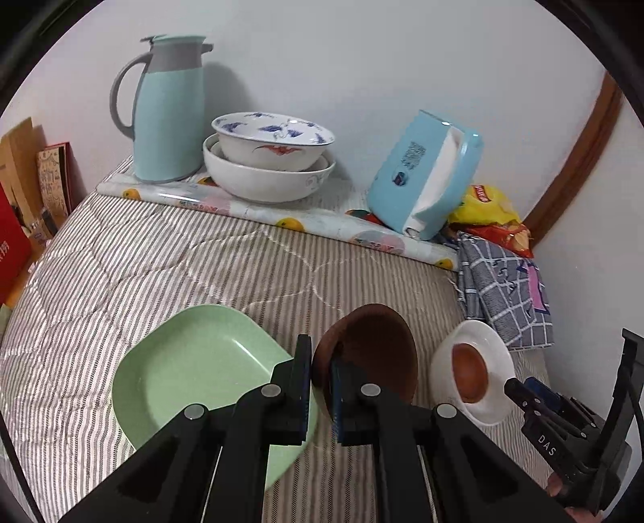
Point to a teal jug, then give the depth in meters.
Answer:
[169, 109], 0.234 meters

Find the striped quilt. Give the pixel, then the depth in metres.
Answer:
[161,262], 0.242 metres

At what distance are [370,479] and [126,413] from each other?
210 millimetres

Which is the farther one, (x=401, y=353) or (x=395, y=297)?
(x=395, y=297)

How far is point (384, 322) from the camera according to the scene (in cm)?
12.2

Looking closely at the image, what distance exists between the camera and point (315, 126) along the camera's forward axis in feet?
1.155

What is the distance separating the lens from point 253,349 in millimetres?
193

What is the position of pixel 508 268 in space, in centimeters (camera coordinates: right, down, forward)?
(32.9, -1.9, 33.5)

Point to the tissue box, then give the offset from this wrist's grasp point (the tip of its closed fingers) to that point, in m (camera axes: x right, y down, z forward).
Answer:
(423, 173), offset (0.149, -0.185, 0.174)

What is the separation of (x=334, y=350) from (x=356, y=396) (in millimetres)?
30

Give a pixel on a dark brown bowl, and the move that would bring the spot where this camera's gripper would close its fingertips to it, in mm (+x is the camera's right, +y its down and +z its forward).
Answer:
[374, 346], offset (30, 1, -5)

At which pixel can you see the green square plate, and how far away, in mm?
[201, 366], 180 mm

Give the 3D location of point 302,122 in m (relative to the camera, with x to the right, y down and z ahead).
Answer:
(-0.027, -0.269, 0.360)

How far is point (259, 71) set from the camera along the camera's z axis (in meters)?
0.297

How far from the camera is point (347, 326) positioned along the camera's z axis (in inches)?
4.52

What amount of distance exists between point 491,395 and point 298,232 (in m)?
0.324

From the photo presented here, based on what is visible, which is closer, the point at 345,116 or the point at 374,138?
the point at 345,116

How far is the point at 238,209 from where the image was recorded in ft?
0.984

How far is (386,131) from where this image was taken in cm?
38.6

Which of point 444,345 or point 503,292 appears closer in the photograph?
point 444,345

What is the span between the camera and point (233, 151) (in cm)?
26.6

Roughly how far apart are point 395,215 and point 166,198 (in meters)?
0.339
